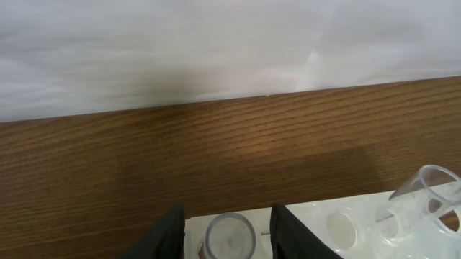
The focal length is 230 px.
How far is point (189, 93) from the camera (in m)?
0.255
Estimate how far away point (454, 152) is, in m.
0.240
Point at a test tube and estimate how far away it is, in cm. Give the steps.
Position in the image: (213, 232)
Edges: (205, 235), (255, 235)
Size in pixels = 255 - 205 = 50 px
Physical size ≈ 4.1 cm
Distance from the camera = focal length × physical size / size in pixels = 230 × 4.1 / 50 = 18.9 cm
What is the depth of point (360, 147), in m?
0.241
